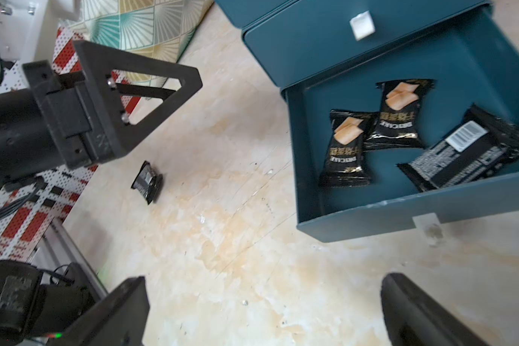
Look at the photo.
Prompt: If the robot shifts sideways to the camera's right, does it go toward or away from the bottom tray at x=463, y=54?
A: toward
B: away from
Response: A

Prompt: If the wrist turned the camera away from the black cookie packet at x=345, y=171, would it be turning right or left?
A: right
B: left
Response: B

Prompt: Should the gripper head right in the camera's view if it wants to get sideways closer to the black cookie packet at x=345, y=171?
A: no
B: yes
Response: B

